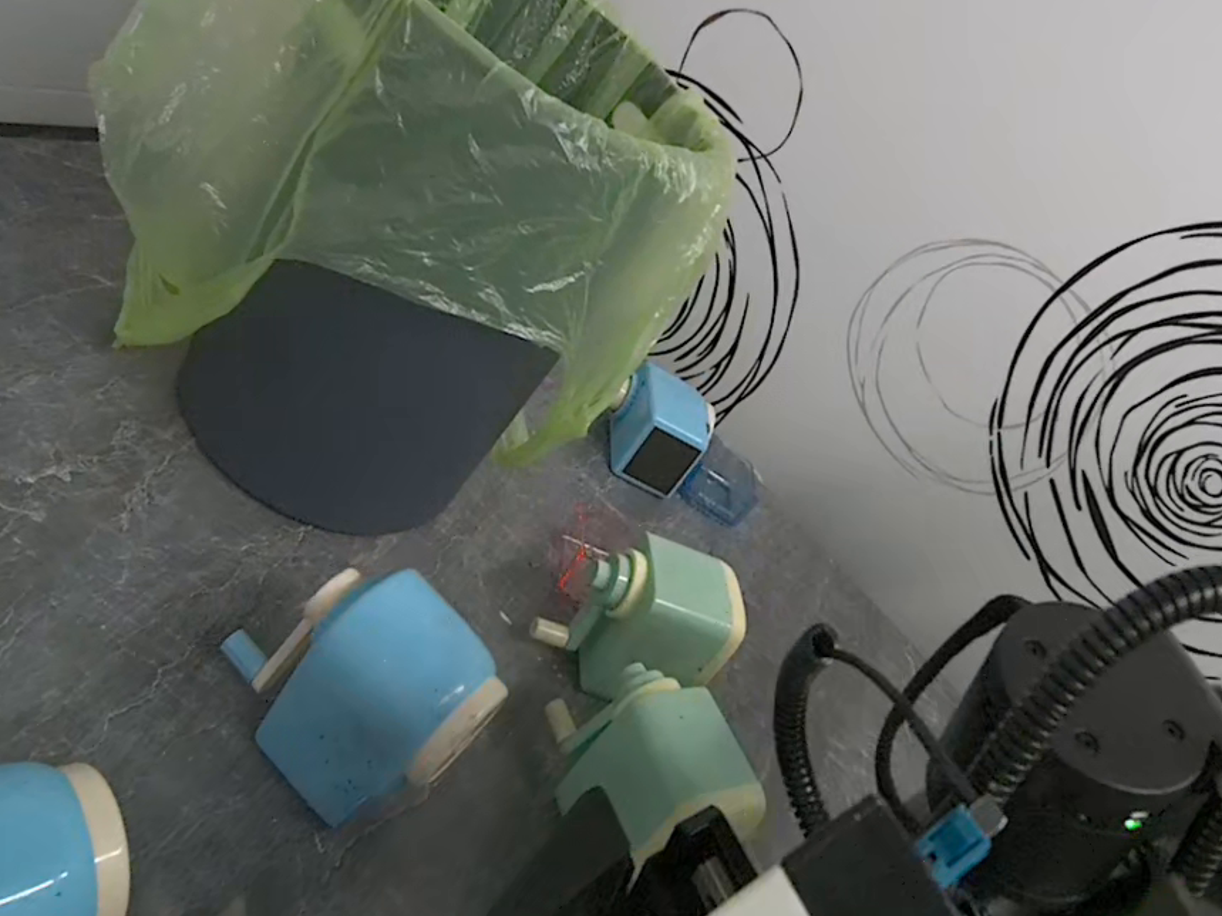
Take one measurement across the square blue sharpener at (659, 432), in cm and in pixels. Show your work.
Actual span: about 7.7 cm
Edges: (634, 484), (684, 383)
Span in pixels = sqrt((684 - 634)^2 + (484 - 383)^2) = 113 px
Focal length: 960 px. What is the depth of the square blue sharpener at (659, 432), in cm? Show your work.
Distance from the camera = focal length * actual span / span in pixels = 960 * 7.7 / 113 = 65.4 cm
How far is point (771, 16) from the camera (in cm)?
79.9
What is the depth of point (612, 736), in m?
0.428
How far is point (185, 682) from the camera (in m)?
0.388
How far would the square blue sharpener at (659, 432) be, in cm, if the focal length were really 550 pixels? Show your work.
Distance from the camera = focal length * actual span / span in pixels = 550 * 7.7 / 113 = 37.5 cm
